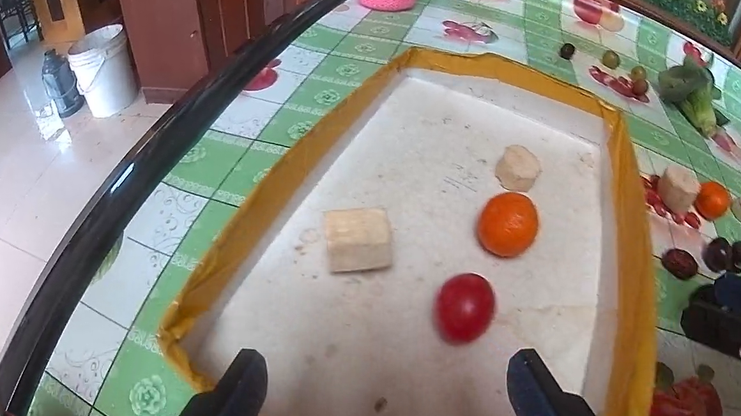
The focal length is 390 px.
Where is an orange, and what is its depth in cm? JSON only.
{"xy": [506, 226], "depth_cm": 19.8}
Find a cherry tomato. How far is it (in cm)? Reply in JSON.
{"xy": [464, 304], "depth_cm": 16.8}
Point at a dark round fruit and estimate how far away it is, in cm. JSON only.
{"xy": [677, 261], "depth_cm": 21.8}
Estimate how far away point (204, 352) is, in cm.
16.5
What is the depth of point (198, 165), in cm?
23.9
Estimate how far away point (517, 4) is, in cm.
48.4
